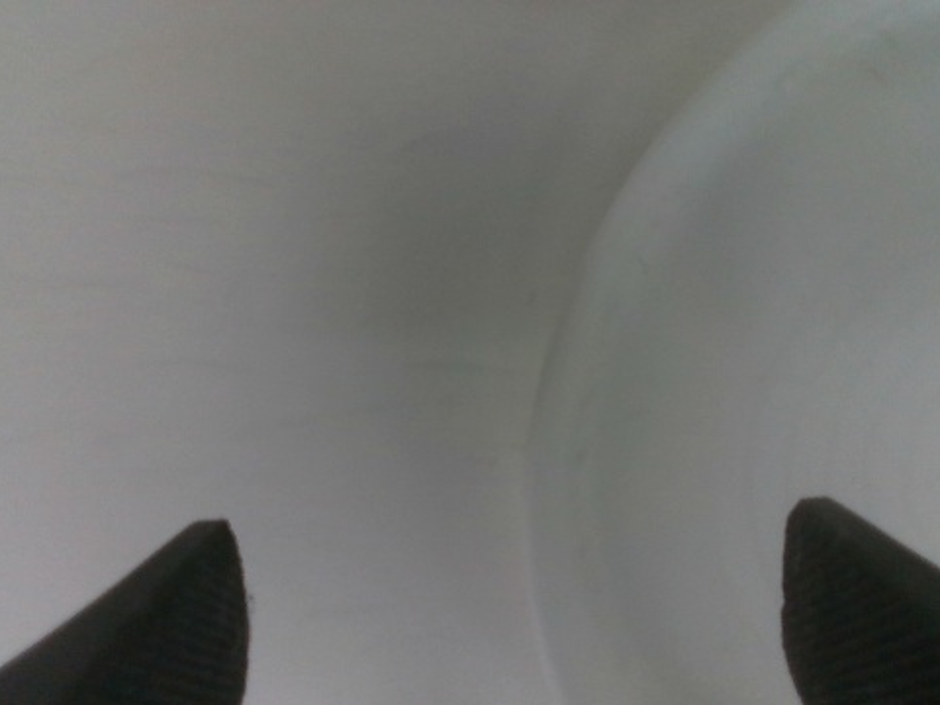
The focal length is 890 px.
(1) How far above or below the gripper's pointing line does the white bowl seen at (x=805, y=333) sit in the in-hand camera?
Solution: up by 20 mm
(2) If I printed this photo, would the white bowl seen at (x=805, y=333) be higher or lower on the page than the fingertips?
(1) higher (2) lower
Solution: 1
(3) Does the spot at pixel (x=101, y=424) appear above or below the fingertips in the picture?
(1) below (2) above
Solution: 2
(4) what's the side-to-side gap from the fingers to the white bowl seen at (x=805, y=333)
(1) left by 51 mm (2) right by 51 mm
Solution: 2
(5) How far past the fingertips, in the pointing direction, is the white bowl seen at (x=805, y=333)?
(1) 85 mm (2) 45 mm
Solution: 2
